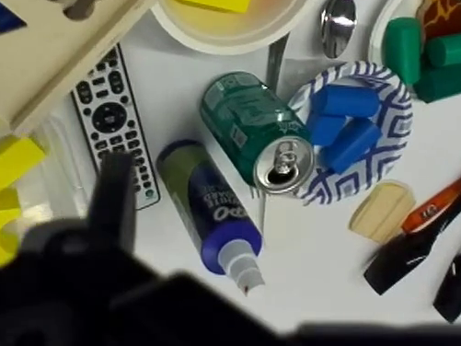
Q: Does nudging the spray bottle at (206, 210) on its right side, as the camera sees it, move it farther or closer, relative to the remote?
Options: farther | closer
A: closer
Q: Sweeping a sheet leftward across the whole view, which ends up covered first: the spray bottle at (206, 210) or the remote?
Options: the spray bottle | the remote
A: the spray bottle
